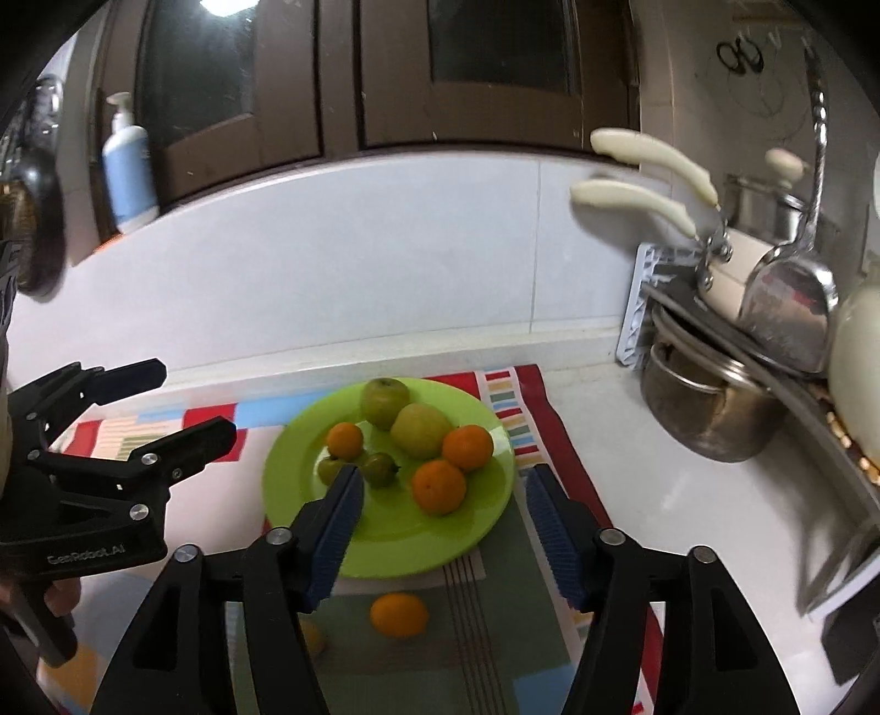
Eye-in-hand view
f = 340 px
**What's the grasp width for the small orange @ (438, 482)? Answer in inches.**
1.6

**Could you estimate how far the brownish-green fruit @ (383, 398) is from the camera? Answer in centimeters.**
30.4

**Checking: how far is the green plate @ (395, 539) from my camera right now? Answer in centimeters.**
22.6

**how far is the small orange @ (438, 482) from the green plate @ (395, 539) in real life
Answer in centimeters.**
5.4

